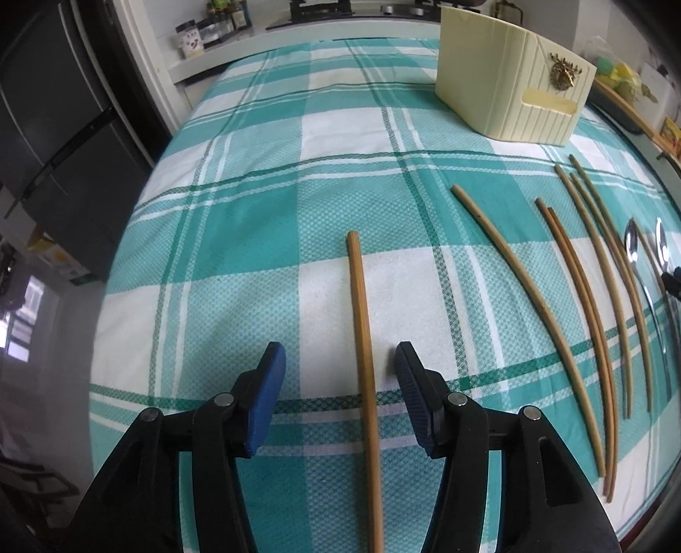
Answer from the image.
Q: depth of the checked cloth near (254, 211)
I need it in meters. Tell me briefly.
A: Around 0.173 m.
Q: Tell me which of the chopstick near (362, 340) and pixel (349, 112) is more distant from the lens. Tell me briefly.
A: I think pixel (349, 112).
Q: Which is further into the scene, pixel (396, 107) or pixel (407, 460)? Tell me briefly.
A: Farther: pixel (396, 107)
Q: How big is the depth gap between pixel (299, 57) and pixel (399, 276)? I need it in meters. Tell me briefly.
A: Approximately 0.235 m.
Q: Say whether pixel (156, 225) is located less than 0.4 m from the camera that shot this. (yes/no)
A: yes
Q: distance camera pixel (271, 221)
I need it in meters. Tell me briefly.
A: About 0.167 m.
